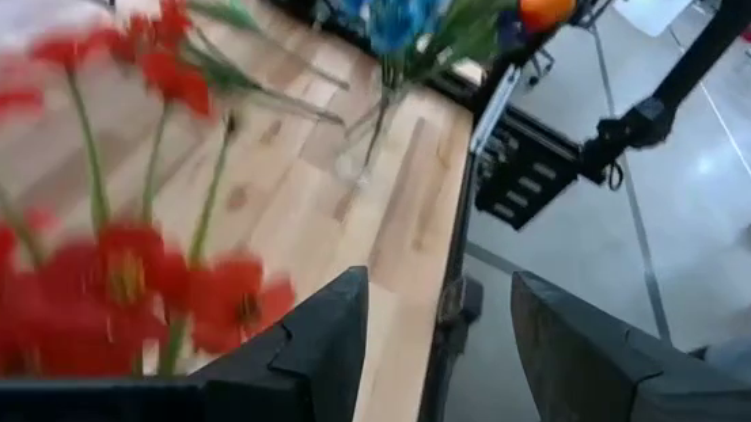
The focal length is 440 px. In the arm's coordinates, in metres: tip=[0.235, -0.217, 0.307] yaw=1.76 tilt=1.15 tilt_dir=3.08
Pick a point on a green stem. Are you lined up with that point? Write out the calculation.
Green stem: pixel (15, 220)
Going straight down, the gripper lands: below the image
Error right in the image ~ -0.207 m
Error up in the image ~ 0.177 m
Image right, in the arm's axes = (cos(yaw), sin(yaw)) = (cos(1.76), sin(1.76)) = (-0.188, 0.982)
Image up, in the arm's axes = (-sin(yaw), cos(yaw)) = (-0.982, -0.188)
Move = error right * image right + error up * image up = -0.207 * (-0.188, 0.982) + 0.177 * (-0.982, -0.188) = (-0.135, -0.237) m
New position = tip + move = (0.235, -0.217) + (-0.135, -0.237) = (0.100, -0.454) m
Length of the move = sqrt((-0.135)**2 + (-0.237)**2) = 0.273 m
Lined up (within 0.02 m)? 0.273 >= 0.02, so no
